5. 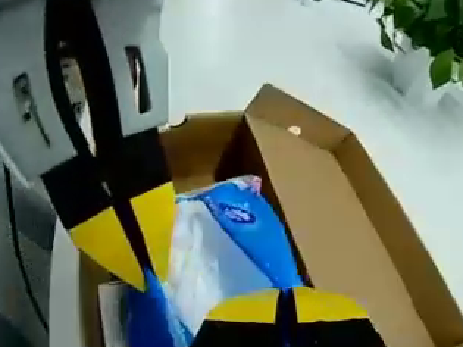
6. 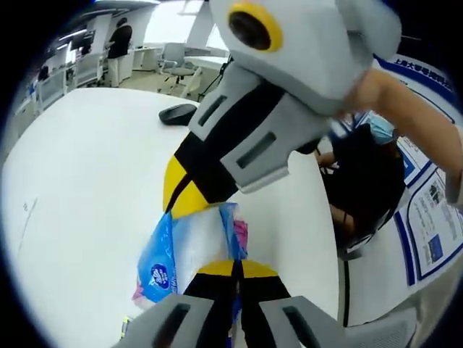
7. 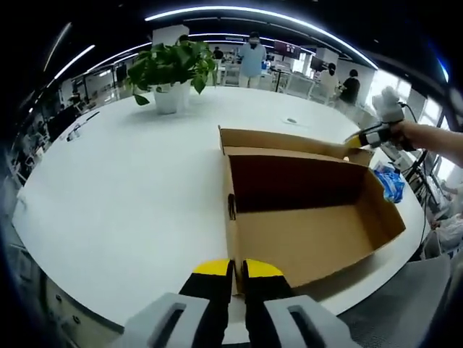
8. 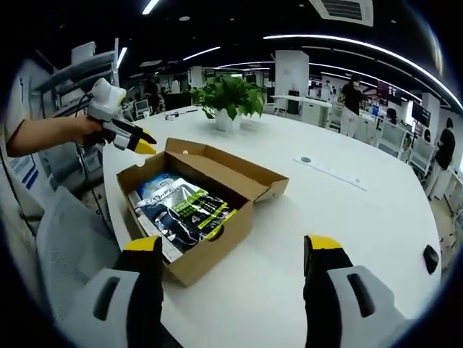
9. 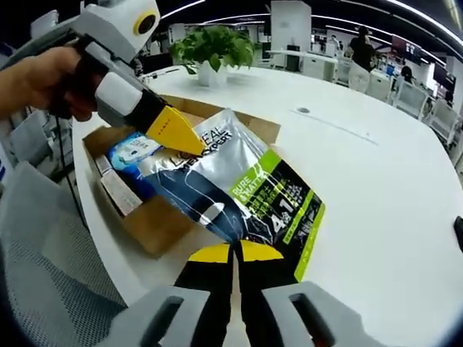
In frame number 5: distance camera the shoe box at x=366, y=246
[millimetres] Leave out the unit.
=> 290
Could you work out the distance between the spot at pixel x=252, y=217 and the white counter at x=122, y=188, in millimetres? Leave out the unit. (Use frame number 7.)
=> 256
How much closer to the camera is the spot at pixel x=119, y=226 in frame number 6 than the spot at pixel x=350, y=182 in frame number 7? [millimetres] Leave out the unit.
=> 99
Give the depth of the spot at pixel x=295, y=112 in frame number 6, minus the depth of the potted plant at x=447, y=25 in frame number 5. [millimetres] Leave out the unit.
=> -326
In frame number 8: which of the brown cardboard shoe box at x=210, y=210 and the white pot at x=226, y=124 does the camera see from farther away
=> white pot
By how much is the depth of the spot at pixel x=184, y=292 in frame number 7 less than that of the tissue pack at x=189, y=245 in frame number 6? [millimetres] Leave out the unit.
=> 46
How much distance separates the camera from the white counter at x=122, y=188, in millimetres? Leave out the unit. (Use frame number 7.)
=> 242
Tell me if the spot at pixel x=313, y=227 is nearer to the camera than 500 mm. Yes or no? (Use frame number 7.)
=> Yes.
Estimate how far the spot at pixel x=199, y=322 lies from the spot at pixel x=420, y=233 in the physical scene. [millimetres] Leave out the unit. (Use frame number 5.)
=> 330
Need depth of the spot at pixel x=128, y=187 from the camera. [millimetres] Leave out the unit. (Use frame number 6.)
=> 175
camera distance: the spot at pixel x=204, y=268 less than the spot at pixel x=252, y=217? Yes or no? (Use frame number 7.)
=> Yes.
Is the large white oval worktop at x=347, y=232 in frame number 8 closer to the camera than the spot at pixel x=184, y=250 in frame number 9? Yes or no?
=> No.
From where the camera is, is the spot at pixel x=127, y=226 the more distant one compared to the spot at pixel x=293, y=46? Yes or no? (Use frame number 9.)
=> No.
